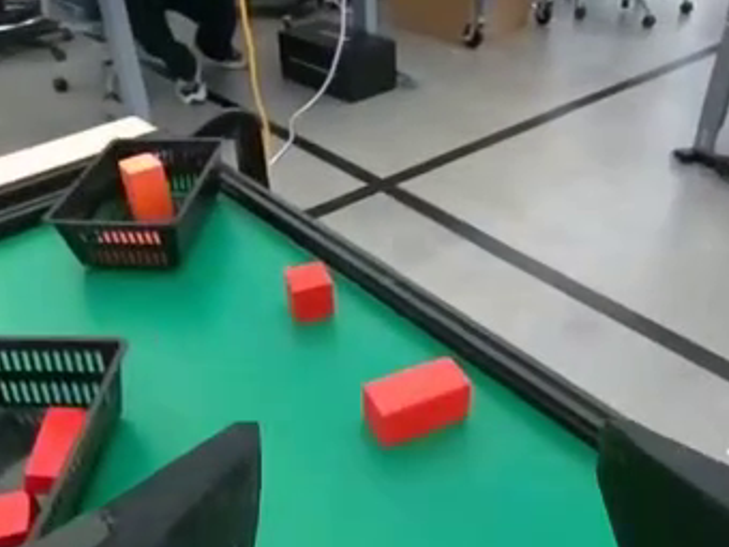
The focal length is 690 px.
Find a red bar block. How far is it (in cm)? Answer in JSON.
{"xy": [309, 286], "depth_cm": 50.5}
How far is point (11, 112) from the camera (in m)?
3.050
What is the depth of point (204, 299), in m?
0.545
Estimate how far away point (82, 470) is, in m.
0.381
